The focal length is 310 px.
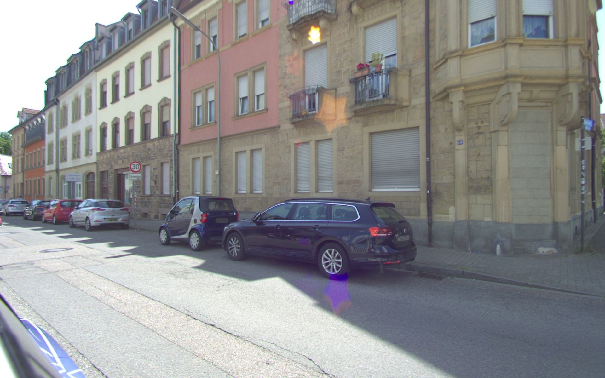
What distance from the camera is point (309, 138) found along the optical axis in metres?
11.4

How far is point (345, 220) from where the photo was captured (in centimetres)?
561

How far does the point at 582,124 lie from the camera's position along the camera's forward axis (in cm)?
798

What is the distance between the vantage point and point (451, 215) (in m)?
8.35

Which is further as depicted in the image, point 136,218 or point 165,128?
point 136,218

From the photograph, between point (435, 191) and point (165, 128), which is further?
point (165, 128)

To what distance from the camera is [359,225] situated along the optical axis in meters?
5.32

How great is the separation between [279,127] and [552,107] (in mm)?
8361

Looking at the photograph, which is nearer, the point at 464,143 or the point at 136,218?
the point at 464,143

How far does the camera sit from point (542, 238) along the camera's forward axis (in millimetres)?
7561

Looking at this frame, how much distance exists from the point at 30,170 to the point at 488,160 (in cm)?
4982

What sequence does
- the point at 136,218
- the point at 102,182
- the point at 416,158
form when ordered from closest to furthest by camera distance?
the point at 416,158 → the point at 136,218 → the point at 102,182

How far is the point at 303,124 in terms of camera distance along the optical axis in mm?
11418

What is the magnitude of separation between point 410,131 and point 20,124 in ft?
184

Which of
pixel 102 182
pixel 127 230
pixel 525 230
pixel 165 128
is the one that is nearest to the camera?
pixel 525 230

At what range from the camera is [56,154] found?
104 feet

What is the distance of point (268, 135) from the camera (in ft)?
42.0

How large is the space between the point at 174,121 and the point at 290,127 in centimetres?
847

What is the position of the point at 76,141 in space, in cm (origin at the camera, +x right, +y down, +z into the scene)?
(-1987, -407, 2823)

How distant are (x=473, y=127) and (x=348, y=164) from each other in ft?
12.2

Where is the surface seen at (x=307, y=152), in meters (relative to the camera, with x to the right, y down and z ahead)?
(0.37, -1.27, 11.64)

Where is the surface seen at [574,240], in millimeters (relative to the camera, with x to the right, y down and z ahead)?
(6558, 1204, 7443)

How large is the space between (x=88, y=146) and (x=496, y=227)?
97.1ft
